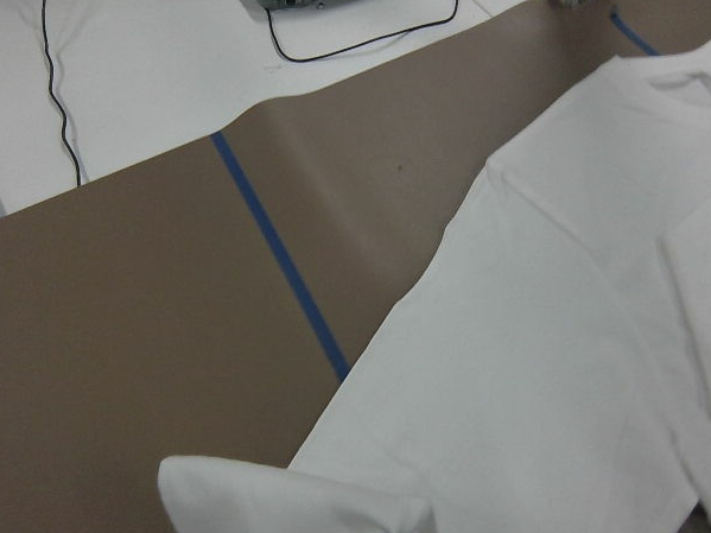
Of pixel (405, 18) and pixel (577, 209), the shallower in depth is pixel (577, 209).
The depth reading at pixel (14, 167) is 61.6 centimetres.
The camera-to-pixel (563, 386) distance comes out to 36.0 centimetres.
